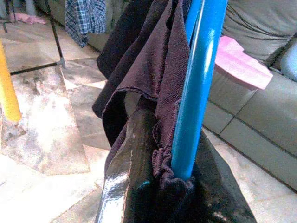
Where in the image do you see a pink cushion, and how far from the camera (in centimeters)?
(239,64), 93.3 centimeters

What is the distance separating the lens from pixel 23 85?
1.037 m

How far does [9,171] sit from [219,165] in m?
0.873

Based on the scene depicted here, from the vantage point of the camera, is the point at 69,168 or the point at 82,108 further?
the point at 82,108

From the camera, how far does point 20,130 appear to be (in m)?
0.837

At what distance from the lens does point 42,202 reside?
25.80 inches

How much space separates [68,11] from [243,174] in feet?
3.779

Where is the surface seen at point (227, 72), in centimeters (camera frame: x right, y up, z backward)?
(35.9, 17.7, -86.3)

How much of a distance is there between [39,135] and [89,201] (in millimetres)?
387

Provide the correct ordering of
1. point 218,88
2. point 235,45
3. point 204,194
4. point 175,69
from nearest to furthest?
point 204,194
point 175,69
point 218,88
point 235,45

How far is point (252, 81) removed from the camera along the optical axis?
83.3 cm

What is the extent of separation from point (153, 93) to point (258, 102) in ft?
3.025

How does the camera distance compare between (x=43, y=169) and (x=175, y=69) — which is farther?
(x=43, y=169)

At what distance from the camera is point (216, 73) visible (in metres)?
0.898

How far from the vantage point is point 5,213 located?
606mm

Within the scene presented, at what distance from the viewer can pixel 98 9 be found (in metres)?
0.757

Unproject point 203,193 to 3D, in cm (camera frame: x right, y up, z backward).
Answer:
(1.5, -2.4, -5.3)

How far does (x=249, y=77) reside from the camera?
2.789 feet
